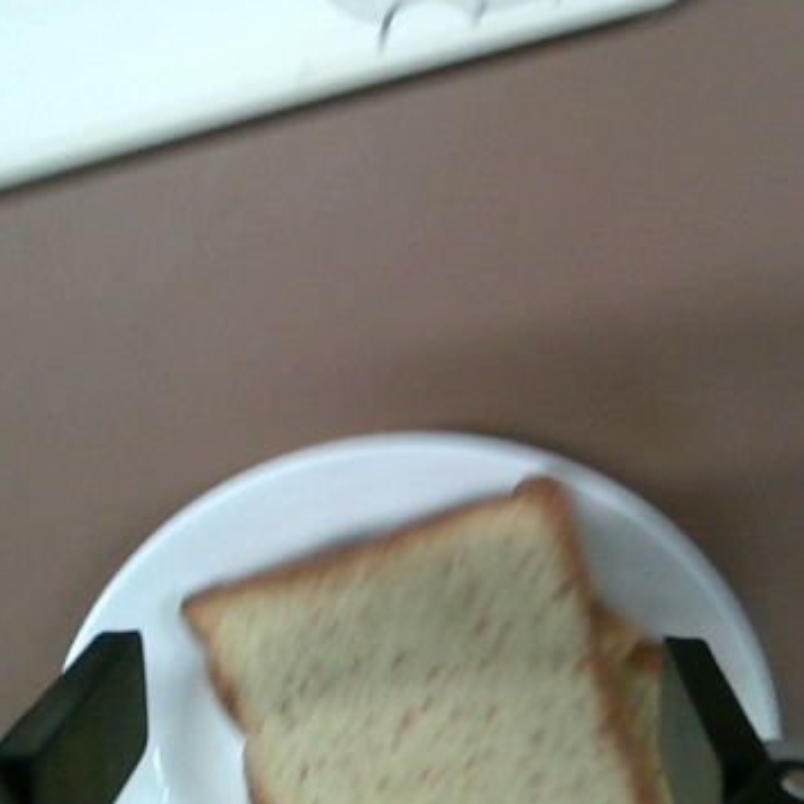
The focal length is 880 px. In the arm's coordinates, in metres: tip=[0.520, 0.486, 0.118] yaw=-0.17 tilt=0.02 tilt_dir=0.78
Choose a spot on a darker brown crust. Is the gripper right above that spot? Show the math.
Darker brown crust: pixel (595, 644)
Spot straight below the gripper: (423, 530)
Error right in the image: about 0.047 m
Error up in the image: about -0.031 m
Image right, in the arm's axes = (cos(yaw), sin(yaw)) = (cos(-0.17), sin(-0.17)) = (0.986, -0.169)
Image up, in the arm's axes = (-sin(yaw), cos(yaw)) = (0.169, 0.986)
Move = error right * image right + error up * image up = 0.047 * (0.986, -0.169) + (-0.031) * (0.169, 0.986) = (0.041, -0.039) m
Target = tip + move = (0.520, 0.486) + (0.041, -0.039) = (0.561, 0.447) m
Length of the move = sqrt(0.041^2 + (-0.039)^2) = 0.057 m
Lined up (within 0.02 m)? 0.057 >= 0.02, so no
